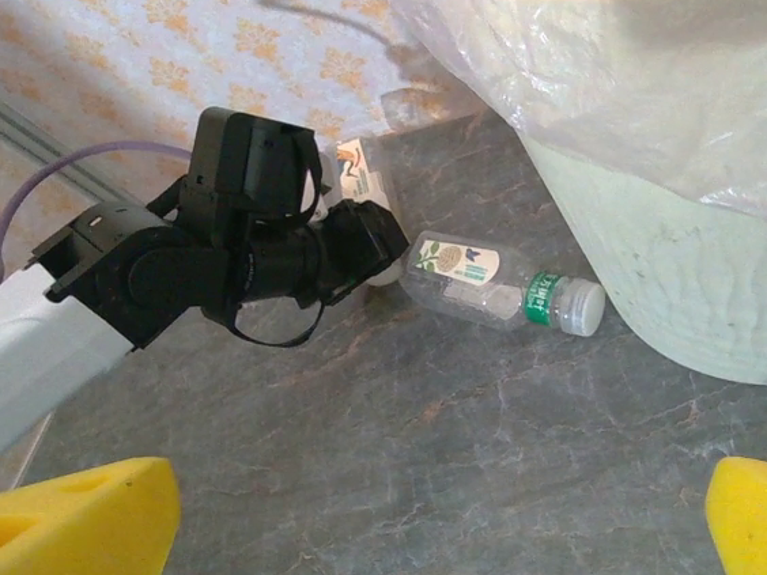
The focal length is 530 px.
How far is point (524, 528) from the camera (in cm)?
35.8
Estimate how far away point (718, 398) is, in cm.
34.4
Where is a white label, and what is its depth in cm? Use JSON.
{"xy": [472, 265], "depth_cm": 41.3}
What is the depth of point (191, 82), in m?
0.633
